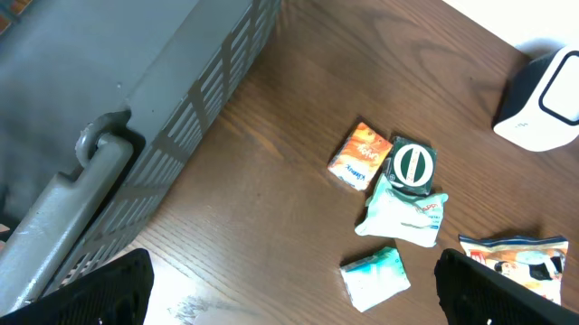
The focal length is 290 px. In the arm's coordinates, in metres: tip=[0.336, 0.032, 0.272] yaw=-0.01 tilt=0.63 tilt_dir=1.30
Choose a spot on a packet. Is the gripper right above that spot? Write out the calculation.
Packet: pixel (403, 216)
Where the gripper would land: (248, 223)
Offset right in the image ≈ 0.189 m
Offset up in the image ≈ 0.011 m
Image right, in the arm's axes = (cos(yaw), sin(yaw)) = (cos(-0.01), sin(-0.01)) = (1.000, -0.010)
Image up, in the arm's axes = (-sin(yaw), cos(yaw)) = (0.010, 1.000)
Move = offset right · image right + offset up · image up = 0.189 · (1.000, -0.010) + 0.011 · (0.010, 1.000) = (0.189, 0.009) m
Goal = tip + move = (0.336, 0.032) + (0.189, 0.009) = (0.525, 0.041) m
Distance to move = √(0.189² + 0.009²) = 0.189 m
Lined up (within 0.02 m)? 0.189 ≥ 0.02, so no
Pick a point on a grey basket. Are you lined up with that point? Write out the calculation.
Grey basket: pixel (177, 89)
Where the gripper would land: (248, 223)
Offset right in the image ≈ -0.041 m
Offset up in the image ≈ 0.063 m
Image right, in the arm's axes = (cos(yaw), sin(yaw)) = (cos(-0.01), sin(-0.01)) = (1.000, -0.010)
Image up, in the arm's axes = (-sin(yaw), cos(yaw)) = (0.010, 1.000)
Move = offset right · image right + offset up · image up = -0.041 · (1.000, -0.010) + 0.063 · (0.010, 1.000) = (-0.040, 0.063) m
Goal = tip + move = (0.336, 0.032) + (-0.040, 0.063) = (0.296, 0.095) m
Distance to move = √((-0.040)² + 0.063²) = 0.075 m
Lined up (within 0.02 m)? 0.075 ≥ 0.02, so no
